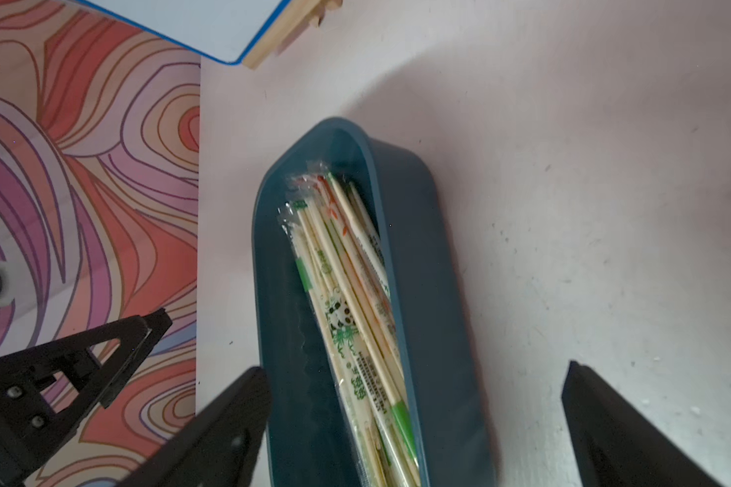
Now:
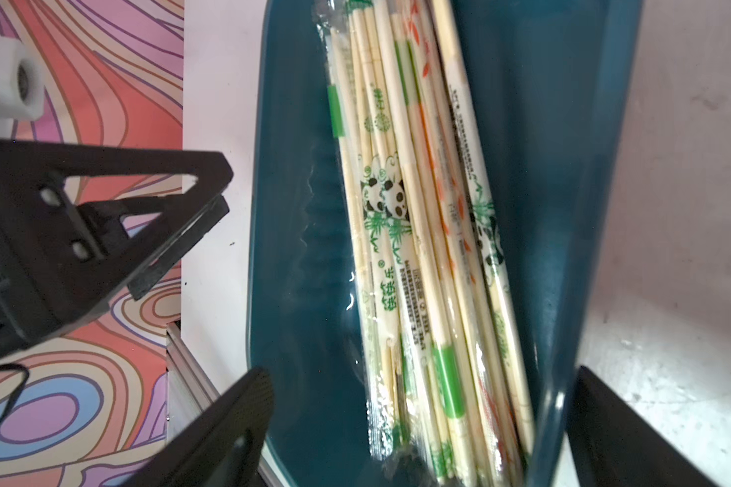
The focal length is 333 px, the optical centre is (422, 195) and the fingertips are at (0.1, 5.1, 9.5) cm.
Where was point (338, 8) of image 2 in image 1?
[294, 212]
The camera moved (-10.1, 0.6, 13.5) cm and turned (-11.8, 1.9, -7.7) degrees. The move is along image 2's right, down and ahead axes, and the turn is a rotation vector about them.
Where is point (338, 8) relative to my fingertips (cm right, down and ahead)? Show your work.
Same point in image 1: (294, 212)
Lens distortion: small, but non-square pixels can throw off triangulation
Depth by eye ≈ 17.2 cm
Right of the camera ≈ -4.4 cm
Down from the camera ≈ -9.0 cm
From the fingertips = (right, down, depth) − fingertips = (-4.4, -9.0, 17.2) − (0.1, 5.1, 9.5) = (-4.5, -14.1, 7.7) cm
Between the fingers? no
